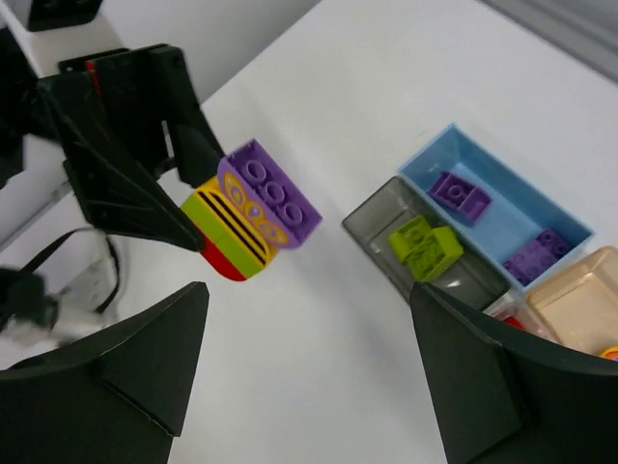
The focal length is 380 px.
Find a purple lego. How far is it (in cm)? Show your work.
Pixel: (451, 190)
Opposite edges: (451, 209), (469, 182)
Span in pixels = √((469 - 451)² + (209 - 182)²) = 32 px
Actual span ≈ 3.5 cm
Distance = focal length × actual span / span in pixels = 380 × 3.5 / 32 = 41.6 cm
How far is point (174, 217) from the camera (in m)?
0.228
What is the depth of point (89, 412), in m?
0.071
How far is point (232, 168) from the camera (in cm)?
19.5
